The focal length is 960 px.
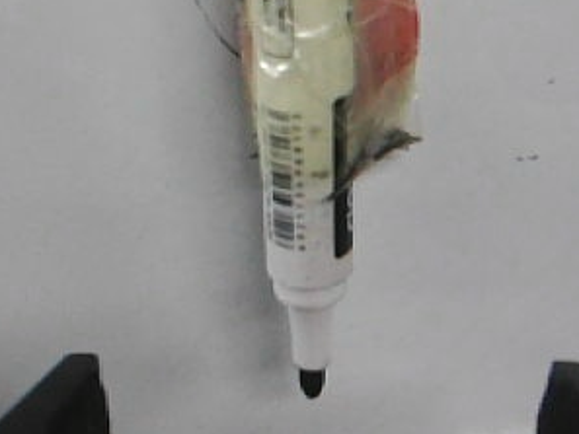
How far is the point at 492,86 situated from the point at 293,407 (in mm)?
76

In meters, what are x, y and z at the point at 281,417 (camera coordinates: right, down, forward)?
(-0.001, 0.040, 0.197)

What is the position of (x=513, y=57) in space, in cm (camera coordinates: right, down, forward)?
(3.9, -2.8, 16.6)

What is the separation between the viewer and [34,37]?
0.535 feet

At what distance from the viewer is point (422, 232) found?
0.180 m

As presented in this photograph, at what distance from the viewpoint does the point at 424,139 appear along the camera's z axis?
17.2 cm

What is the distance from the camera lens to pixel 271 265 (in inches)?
6.25

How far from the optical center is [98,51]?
164 millimetres

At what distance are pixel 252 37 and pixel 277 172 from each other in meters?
0.021

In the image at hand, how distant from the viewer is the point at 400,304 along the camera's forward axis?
0.186 m

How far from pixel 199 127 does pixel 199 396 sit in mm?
56

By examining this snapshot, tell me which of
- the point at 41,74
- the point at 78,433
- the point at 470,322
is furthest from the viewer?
the point at 470,322

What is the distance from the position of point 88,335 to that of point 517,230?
0.275 feet

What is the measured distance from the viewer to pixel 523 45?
0.165 m

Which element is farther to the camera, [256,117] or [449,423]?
[449,423]

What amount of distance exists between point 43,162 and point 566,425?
0.106m

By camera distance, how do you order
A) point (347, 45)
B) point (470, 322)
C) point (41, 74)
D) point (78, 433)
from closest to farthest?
point (78, 433)
point (347, 45)
point (41, 74)
point (470, 322)

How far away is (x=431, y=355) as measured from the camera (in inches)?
7.52

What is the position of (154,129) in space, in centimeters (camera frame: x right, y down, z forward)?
(-2.4, -1.6, 17.0)

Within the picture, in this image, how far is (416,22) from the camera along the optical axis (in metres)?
0.155

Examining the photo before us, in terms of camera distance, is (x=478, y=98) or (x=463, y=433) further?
(x=463, y=433)

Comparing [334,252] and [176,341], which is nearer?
[334,252]

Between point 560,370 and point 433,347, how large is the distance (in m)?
0.077
